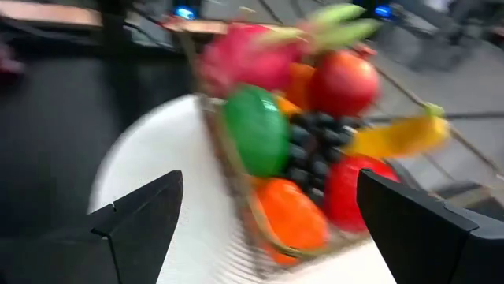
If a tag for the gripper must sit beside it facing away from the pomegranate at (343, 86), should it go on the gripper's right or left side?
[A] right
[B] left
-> B
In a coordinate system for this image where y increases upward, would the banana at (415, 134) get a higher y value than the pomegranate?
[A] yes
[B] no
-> B
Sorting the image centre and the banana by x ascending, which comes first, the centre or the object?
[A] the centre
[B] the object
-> A
